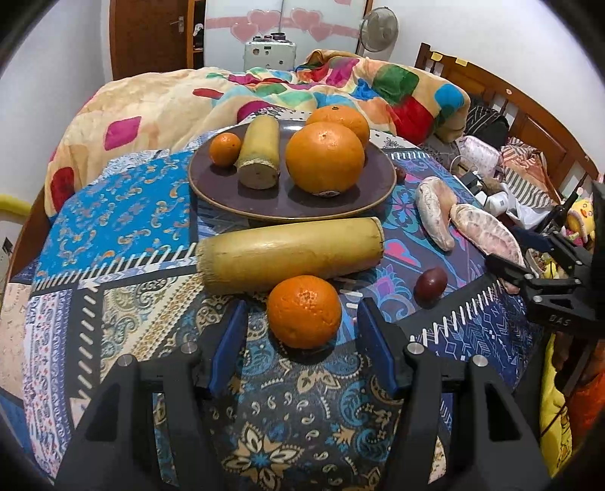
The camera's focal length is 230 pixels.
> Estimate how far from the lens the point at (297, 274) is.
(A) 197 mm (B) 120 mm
(B) 120 mm
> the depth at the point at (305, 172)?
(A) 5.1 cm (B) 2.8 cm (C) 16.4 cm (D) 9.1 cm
(C) 16.4 cm
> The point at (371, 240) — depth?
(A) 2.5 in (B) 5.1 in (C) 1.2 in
(B) 5.1 in
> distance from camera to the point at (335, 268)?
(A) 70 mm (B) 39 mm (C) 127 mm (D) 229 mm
(C) 127 mm
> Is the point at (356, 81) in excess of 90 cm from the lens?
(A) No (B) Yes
(A) No
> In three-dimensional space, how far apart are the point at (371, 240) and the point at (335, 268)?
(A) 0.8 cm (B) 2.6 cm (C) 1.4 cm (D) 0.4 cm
(B) 2.6 cm
